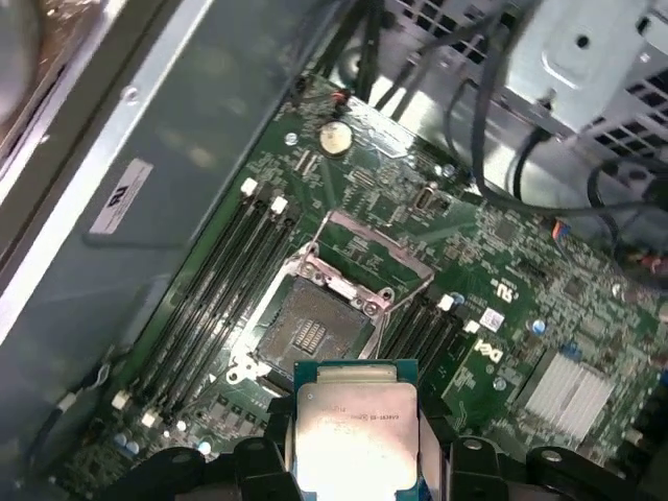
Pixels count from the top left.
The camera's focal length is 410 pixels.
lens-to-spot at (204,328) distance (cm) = 25.7
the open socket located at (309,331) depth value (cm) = 25.8
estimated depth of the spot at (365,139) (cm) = 26.2
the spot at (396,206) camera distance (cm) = 26.3
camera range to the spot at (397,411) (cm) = 14.1
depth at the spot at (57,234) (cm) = 11.1
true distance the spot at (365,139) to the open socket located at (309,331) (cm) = 12.6
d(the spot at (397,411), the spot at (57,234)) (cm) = 11.7
